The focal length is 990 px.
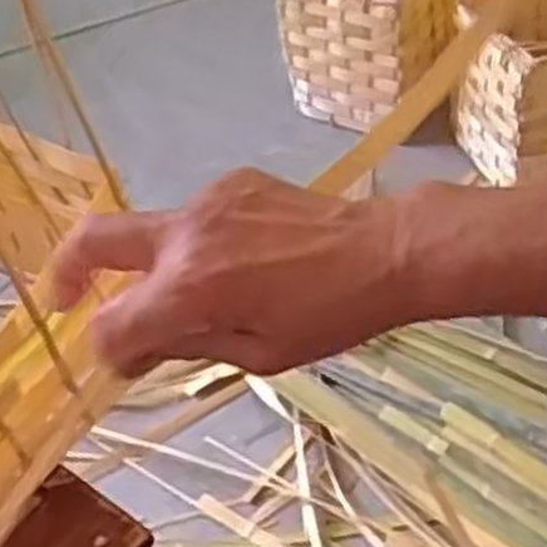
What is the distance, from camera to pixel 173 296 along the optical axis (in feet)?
1.219

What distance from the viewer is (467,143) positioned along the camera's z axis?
4.114ft

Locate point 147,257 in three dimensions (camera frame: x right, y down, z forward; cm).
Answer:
(-5.0, -0.6, 39.8)

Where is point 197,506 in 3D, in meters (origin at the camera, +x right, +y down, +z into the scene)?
(-0.072, 0.225, 0.967)

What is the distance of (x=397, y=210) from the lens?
0.384 metres

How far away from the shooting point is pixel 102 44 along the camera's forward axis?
5.155 feet

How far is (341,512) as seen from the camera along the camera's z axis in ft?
3.058

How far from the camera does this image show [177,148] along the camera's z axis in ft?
4.256

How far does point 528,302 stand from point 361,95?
0.941 meters

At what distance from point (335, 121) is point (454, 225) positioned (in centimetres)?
98.2

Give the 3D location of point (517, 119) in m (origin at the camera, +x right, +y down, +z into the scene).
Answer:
(0.274, -0.172, 1.091)

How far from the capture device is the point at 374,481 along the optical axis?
93.9 centimetres

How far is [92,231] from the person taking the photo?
15.49 inches

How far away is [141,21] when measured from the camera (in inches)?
61.63
